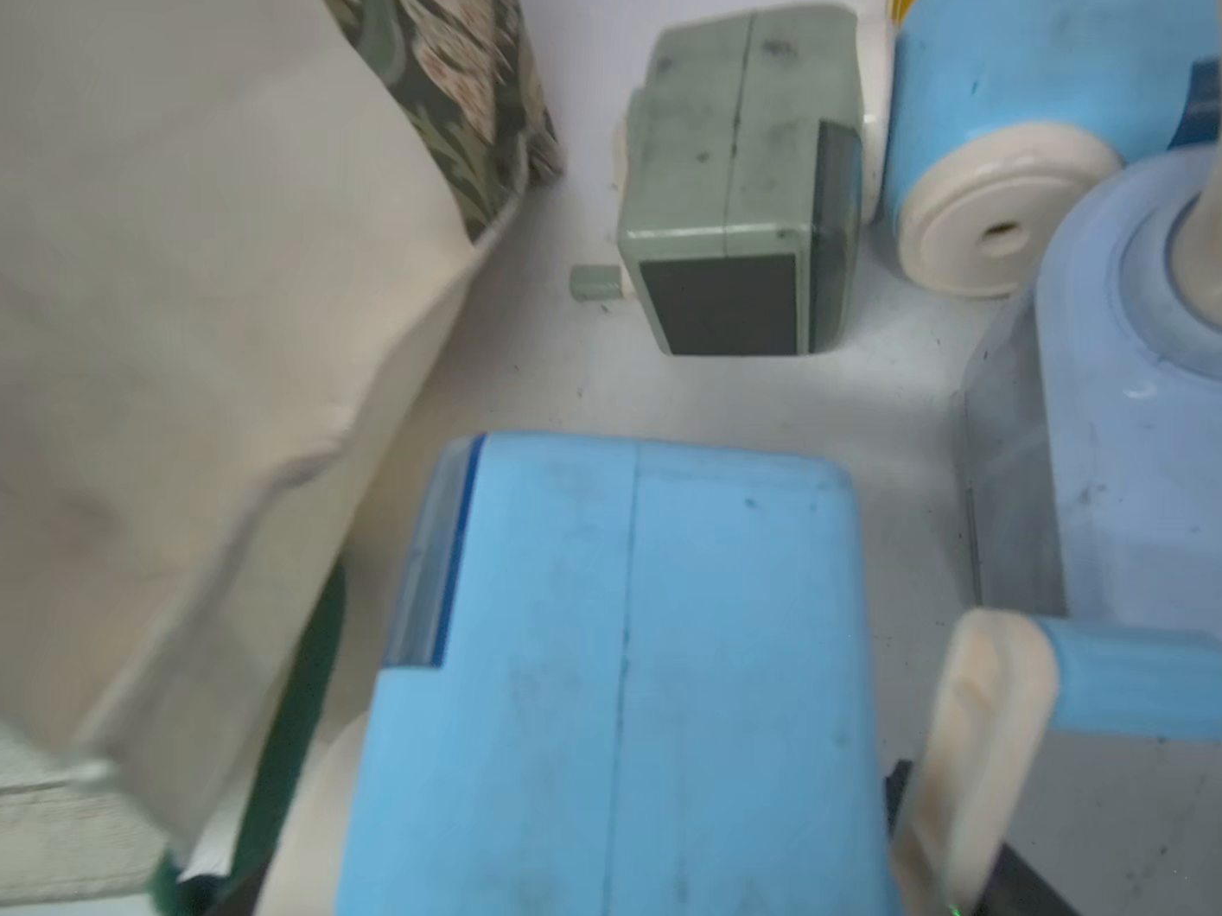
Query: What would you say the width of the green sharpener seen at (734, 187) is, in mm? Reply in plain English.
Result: My estimate is 57 mm.
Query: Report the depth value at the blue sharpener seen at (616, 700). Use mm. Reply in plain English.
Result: I'd say 63 mm.
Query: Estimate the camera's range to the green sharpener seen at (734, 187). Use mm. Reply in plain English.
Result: Approximately 142 mm.
